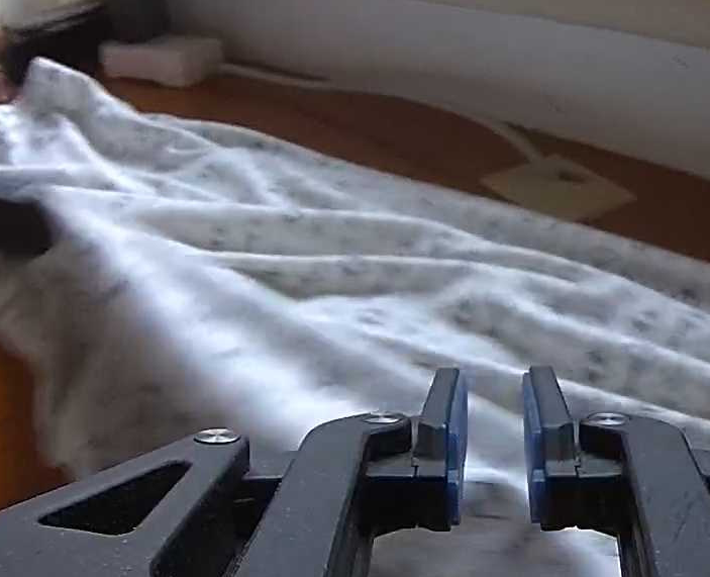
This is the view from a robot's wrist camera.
Q1. Tell me the distance from the viewpoint to the white adapter at (164, 54). Give it in mm.
A1. 576

Q2. Tell me the distance from the viewpoint to the point at (255, 67). Give it in mm.
A2. 586

Q3. Tell me the distance from the viewpoint to the point at (574, 471). Give it in mm.
A3. 88

Q4. Tell me the distance from the viewpoint to the point at (562, 197). Give it in mm.
A4. 365

Q5. Tell me the distance from the viewpoint to the point at (667, 260). Give it in mm.
A5. 296

Q6. Tell me the distance from the viewpoint to the point at (127, 63). Give it in mm.
A6. 604

Q7. I want to know how far the point at (562, 197) is from the white adapter at (164, 54). Give it in mm.
A7. 362

Q8. Any idea how far the point at (574, 471) is from the point at (255, 67) (mm)?
A8. 546

